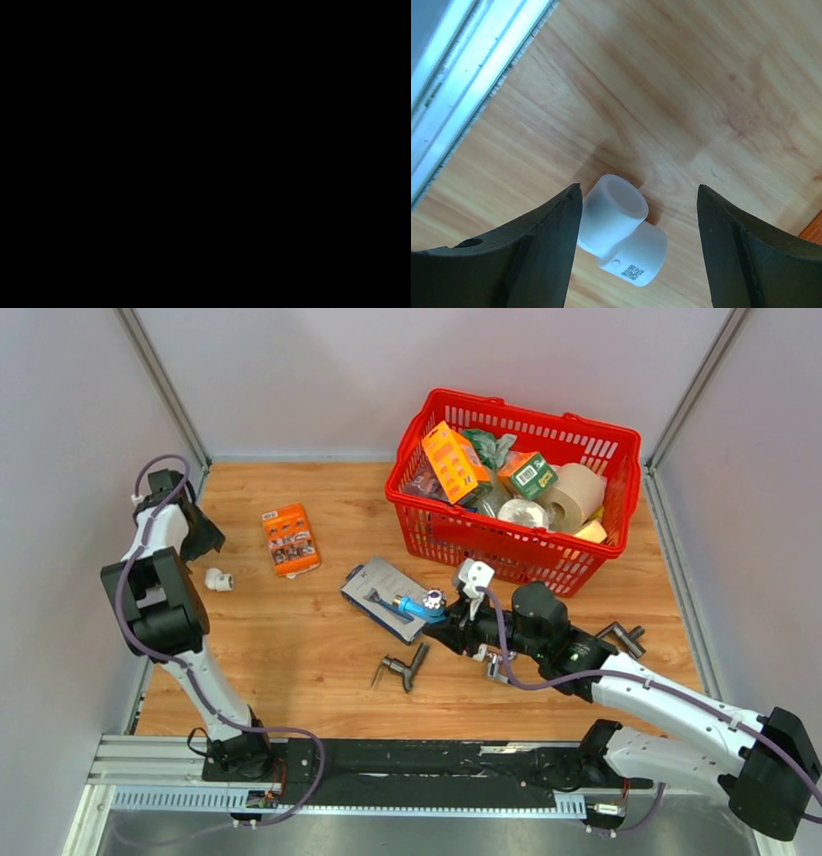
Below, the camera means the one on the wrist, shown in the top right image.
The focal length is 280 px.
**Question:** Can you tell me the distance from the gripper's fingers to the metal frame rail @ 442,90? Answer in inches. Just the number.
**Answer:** 4.6

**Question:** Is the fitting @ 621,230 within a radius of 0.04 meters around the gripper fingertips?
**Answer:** yes

